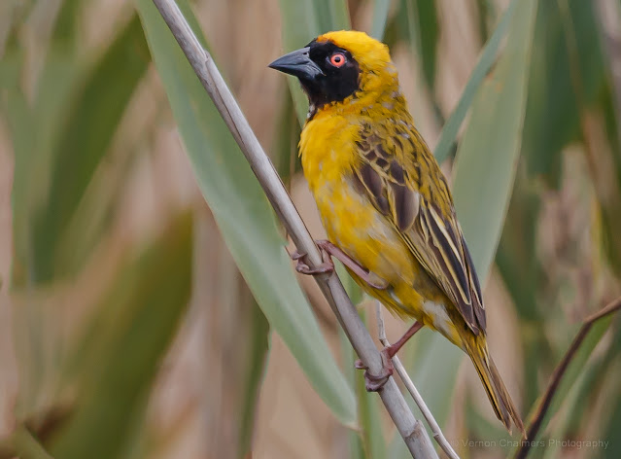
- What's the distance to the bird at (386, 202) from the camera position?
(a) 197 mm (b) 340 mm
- b
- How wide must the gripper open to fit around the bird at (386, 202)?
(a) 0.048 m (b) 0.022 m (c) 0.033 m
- a
